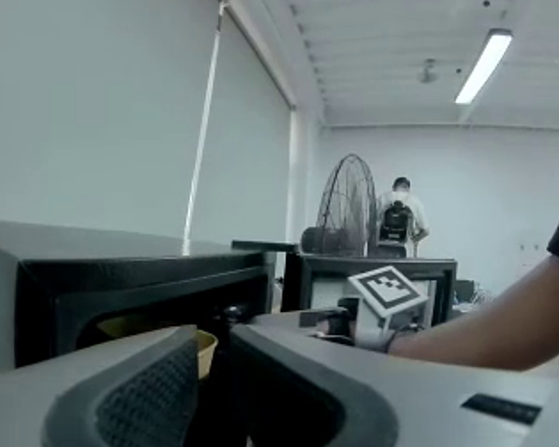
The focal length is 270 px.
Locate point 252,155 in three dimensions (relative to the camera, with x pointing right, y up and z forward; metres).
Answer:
(-0.194, 0.524, 2.003)

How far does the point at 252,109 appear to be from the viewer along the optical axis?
1.927m

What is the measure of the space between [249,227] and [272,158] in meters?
0.730

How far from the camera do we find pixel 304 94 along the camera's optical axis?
108.57 inches

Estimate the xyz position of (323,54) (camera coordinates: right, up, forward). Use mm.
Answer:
(519, 1691, 2450)

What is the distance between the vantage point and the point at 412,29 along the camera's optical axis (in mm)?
1993

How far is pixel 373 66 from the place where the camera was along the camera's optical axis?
2615 millimetres

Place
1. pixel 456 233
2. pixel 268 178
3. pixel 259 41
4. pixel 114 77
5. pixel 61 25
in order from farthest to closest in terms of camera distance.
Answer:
1. pixel 456 233
2. pixel 268 178
3. pixel 259 41
4. pixel 114 77
5. pixel 61 25

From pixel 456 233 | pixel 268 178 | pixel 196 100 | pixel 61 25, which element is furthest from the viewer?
pixel 456 233

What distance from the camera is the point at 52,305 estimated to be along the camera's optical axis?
0.104 metres

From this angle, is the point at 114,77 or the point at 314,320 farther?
the point at 114,77

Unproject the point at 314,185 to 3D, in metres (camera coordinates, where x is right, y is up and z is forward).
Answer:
(0.459, 0.480, 3.442)

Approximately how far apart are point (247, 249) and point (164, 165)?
2.904 feet

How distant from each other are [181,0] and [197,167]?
895mm

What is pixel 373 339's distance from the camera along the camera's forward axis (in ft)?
0.777

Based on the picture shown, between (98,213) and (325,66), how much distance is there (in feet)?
9.029

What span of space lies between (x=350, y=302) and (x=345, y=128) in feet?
12.744

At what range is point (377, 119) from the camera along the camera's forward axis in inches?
140.13

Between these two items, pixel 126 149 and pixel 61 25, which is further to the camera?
pixel 126 149

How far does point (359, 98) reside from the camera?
3.318 m

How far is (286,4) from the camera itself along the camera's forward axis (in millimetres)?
1740

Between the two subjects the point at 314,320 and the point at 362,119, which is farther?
the point at 362,119

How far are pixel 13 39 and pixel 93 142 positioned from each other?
0.417m
